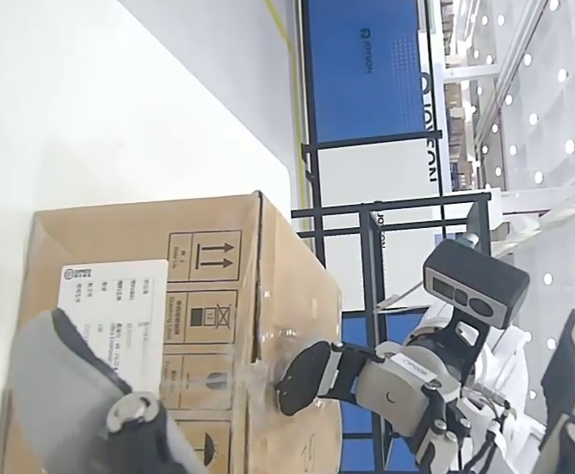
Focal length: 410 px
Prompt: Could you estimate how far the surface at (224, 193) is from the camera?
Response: 610 mm

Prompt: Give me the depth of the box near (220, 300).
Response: 257 mm

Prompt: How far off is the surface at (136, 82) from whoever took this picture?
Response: 443 mm

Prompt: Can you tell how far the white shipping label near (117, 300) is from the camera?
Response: 275 mm

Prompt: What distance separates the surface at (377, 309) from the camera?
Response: 1185 mm

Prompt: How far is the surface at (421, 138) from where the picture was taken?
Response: 3334 mm

